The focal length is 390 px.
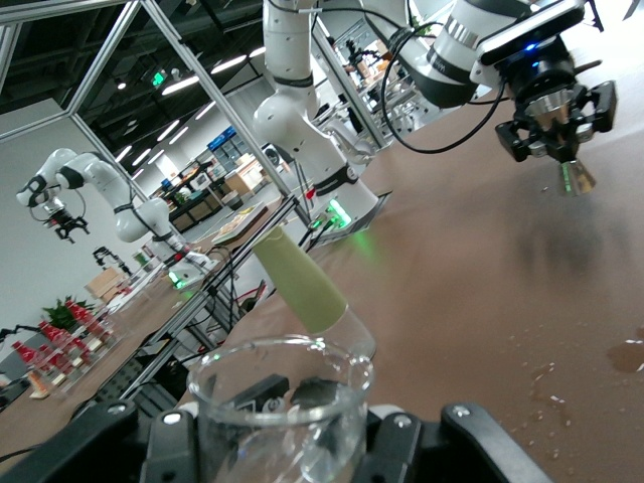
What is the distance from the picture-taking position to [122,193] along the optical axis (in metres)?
1.602

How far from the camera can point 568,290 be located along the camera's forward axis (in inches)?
17.88

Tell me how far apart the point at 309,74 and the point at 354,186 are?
11.96 inches

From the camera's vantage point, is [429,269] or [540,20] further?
[429,269]

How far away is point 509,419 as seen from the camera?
0.368 m

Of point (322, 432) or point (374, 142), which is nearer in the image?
point (322, 432)

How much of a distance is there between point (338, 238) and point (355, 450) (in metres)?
0.956

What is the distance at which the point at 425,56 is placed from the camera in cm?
62.1

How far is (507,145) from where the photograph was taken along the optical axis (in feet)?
1.701

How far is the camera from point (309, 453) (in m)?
0.111

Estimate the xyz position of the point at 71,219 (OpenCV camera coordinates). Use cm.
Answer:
(-128.5, -11.9, 196.3)

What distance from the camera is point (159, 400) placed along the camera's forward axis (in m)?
1.441

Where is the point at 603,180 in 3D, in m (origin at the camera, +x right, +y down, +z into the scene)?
(0.423, -0.095, 0.586)

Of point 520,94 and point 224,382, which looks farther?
point 520,94

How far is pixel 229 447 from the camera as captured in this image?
11.0cm

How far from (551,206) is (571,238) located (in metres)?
0.104

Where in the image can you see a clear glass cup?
[279,399]

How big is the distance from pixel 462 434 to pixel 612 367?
0.337 metres
